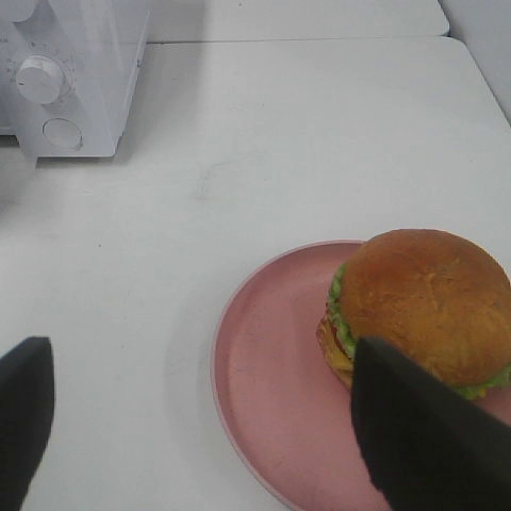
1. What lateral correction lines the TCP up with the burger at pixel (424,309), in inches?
4.8 in to the right
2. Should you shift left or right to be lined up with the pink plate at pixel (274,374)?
Right
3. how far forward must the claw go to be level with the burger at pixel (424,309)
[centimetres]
15.4 cm
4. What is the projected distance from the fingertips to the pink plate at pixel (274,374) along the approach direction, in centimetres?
21.3 cm
